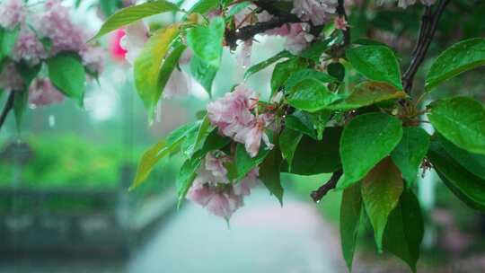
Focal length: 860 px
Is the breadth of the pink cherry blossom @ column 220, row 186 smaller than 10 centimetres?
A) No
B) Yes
B
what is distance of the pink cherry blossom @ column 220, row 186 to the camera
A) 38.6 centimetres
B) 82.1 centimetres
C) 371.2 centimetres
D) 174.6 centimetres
B
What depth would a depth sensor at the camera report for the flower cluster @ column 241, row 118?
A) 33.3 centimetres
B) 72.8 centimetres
B
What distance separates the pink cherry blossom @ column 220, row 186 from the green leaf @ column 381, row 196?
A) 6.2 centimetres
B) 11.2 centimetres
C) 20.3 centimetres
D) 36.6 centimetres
C
